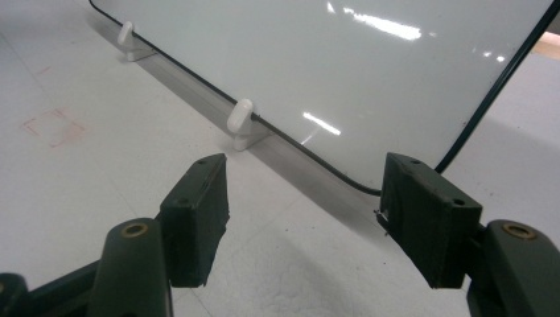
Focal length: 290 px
Looking at this photo, what's the depth of the point at 332,188?
=> approx. 17.9 cm
Please tell me the depth of the whiteboard at 342,60 as seen from the camera.
=> approx. 15.2 cm
Determine the distance from the whiteboard at 342,60 to the point at 321,159.
=> approx. 5.4 cm
Could you estimate how far the point at 472,189 is from the camera?
=> approx. 17.9 cm
Give an estimate of the distance between the point at 332,188 and the point at 472,189.
=> approx. 8.8 cm
Say the depth of the point at 215,176.
=> approx. 8.6 cm
If you stretched a string from the point at 215,176 straight to the point at 293,289, how long would it be?
=> approx. 8.1 cm
What's the distance to the point at 293,289 from the camera position?
=> approx. 13.8 cm
